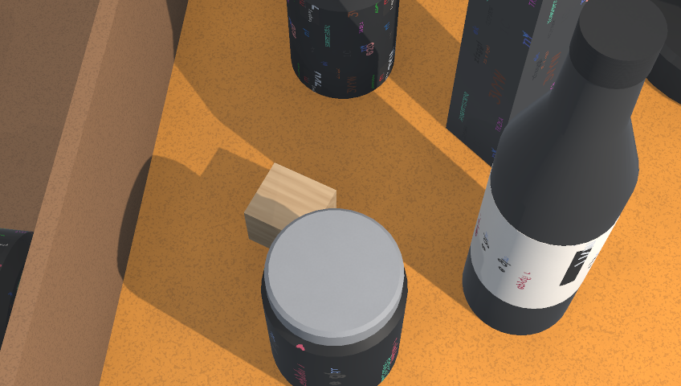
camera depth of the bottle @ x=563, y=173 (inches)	15.4
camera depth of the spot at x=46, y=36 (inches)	24.3
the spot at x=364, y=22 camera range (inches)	20.8
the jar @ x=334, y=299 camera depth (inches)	17.1
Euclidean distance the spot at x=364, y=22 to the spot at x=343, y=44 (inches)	0.8
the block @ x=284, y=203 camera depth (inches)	20.8
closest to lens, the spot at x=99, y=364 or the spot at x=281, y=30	spot at x=99, y=364
